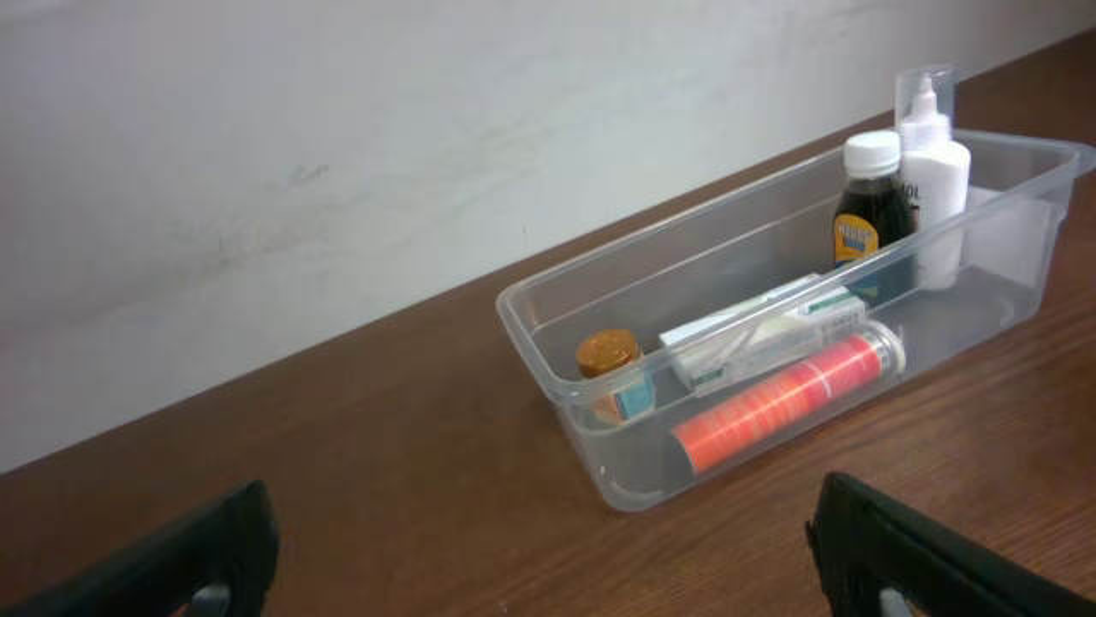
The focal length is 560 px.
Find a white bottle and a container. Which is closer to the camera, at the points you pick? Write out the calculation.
White bottle: at (934, 168), depth ~ 34.2 cm
Container: at (706, 259), depth ~ 39.0 cm
Comparison: 34.2 < 39.0
Answer: white bottle
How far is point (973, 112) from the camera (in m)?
0.62
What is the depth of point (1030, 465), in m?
0.26
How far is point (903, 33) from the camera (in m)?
0.67
